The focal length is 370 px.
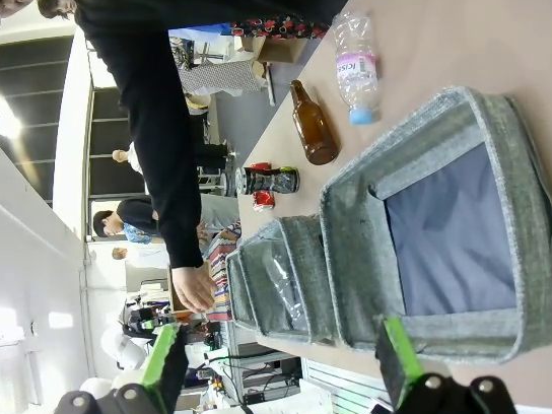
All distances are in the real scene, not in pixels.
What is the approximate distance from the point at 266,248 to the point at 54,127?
5.068 metres

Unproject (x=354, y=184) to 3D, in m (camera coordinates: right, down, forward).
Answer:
(0.106, -0.031, 0.487)

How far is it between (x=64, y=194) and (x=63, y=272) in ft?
4.075

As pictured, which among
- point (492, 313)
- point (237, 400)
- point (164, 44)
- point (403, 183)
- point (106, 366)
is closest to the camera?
point (492, 313)

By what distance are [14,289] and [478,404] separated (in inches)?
139.69

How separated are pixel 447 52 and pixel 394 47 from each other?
0.338ft

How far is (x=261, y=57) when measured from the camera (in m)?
2.604

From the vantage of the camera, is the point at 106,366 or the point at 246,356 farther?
the point at 106,366

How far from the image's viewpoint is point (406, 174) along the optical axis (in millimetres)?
434

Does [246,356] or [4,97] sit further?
[4,97]

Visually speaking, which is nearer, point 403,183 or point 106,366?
point 403,183

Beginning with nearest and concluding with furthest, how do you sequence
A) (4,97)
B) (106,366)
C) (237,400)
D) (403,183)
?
(403,183) → (237,400) → (4,97) → (106,366)

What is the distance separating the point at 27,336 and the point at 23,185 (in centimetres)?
148.6

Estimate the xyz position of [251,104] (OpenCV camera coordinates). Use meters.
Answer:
(-0.285, -1.189, 4.110)

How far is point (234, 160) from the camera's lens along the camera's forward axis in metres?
4.946

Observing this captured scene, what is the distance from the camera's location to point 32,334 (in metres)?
2.841

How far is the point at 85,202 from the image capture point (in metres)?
5.072

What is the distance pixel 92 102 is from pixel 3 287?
3.645 m

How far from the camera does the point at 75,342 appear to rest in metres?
4.172

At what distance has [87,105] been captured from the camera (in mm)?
4935

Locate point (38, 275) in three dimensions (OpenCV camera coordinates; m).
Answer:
(-2.538, 0.705, 3.284)

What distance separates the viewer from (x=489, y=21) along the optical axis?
0.291m

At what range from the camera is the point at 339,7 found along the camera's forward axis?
0.598 metres
